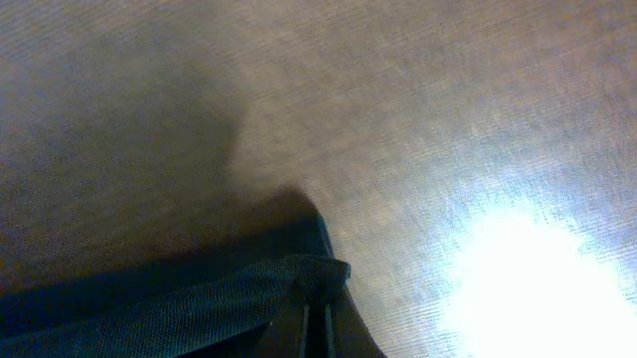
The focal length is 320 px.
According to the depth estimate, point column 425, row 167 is 15.7 cm from the camera.
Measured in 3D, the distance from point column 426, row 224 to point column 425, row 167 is 2.9 cm.
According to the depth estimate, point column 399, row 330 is 17.5 cm from the camera.
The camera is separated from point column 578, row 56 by 14.1 cm.
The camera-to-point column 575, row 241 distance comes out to 15.7 cm.
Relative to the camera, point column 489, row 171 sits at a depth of 15.5 cm.
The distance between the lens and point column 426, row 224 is 16.2 cm.
